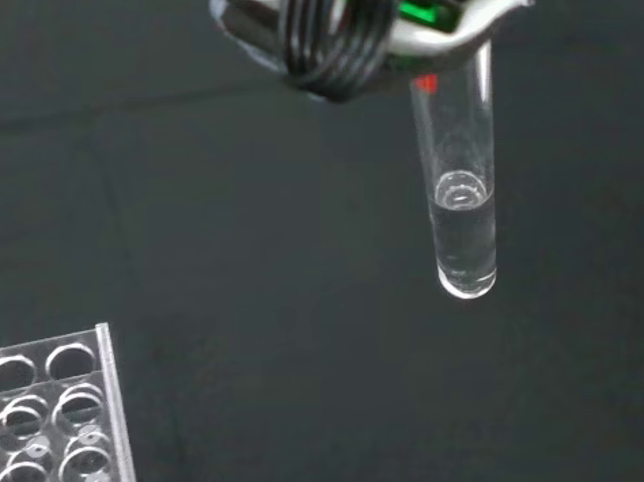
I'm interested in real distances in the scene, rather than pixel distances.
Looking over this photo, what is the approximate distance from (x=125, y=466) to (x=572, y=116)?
1.356 feet

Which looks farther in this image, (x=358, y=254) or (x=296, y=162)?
(x=296, y=162)

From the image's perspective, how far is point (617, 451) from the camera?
0.430m

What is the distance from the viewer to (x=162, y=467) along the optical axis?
401 mm

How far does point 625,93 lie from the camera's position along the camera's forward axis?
61.9 centimetres

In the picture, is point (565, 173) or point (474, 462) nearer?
point (474, 462)

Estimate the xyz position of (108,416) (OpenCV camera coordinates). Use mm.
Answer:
(-104, 85, 408)

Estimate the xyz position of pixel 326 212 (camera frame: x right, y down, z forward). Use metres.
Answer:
(0.003, -0.018, 0.515)

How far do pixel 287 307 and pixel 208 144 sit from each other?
138 mm

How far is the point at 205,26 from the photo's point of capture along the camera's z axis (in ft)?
2.044

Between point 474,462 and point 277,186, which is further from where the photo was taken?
point 277,186

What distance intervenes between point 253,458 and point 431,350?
0.115m

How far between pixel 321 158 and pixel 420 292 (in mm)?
120

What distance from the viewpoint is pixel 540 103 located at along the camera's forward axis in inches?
23.71

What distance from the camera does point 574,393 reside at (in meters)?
0.449

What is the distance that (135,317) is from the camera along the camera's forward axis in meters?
0.454

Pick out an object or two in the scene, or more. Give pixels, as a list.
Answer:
- clear glass test tube [461,192]

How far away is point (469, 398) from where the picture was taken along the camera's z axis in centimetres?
44.1
